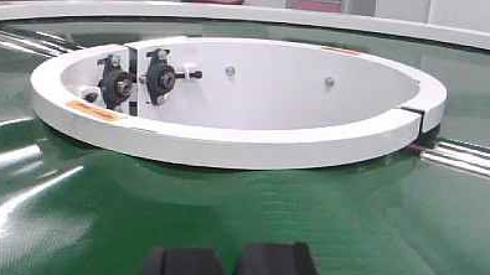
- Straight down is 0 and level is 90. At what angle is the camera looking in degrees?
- 71 deg.
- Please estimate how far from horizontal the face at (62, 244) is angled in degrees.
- 0 deg.
